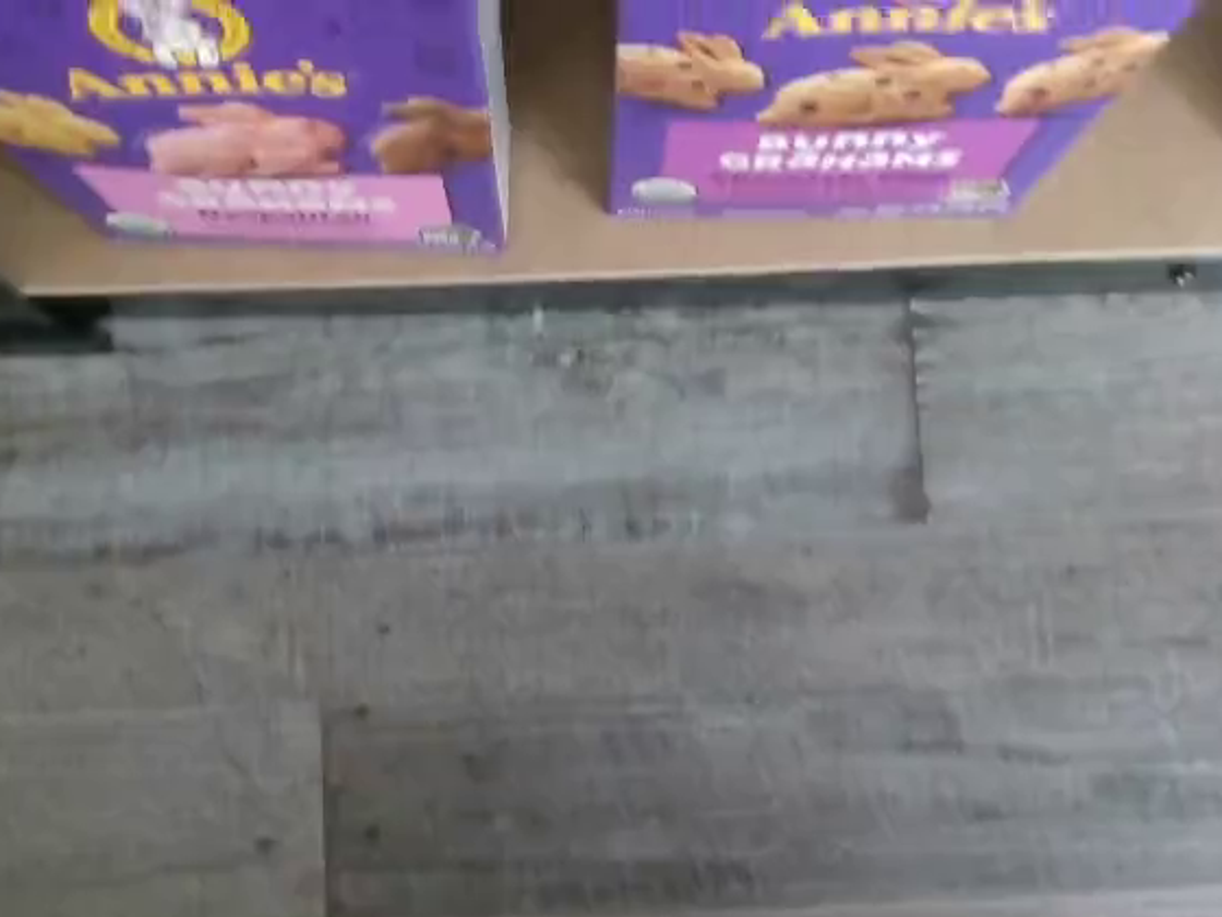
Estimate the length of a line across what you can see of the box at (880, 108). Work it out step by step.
Real size ≈ 13.5 cm
Opposite edges: (616, 108), (1100, 108)
Apparent size = 1100 - 616 = 484 px
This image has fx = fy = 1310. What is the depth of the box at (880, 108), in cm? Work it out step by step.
Depth = focal length * real size / apparent size = 1310 * 13.5 / 484 = 36.5 cm
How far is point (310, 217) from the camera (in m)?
0.421
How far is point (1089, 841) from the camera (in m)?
0.501
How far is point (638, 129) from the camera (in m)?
0.383
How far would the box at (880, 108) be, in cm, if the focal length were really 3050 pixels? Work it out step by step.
Depth = focal length * real size / apparent size = 3050 * 13.5 / 484 = 85.1 cm
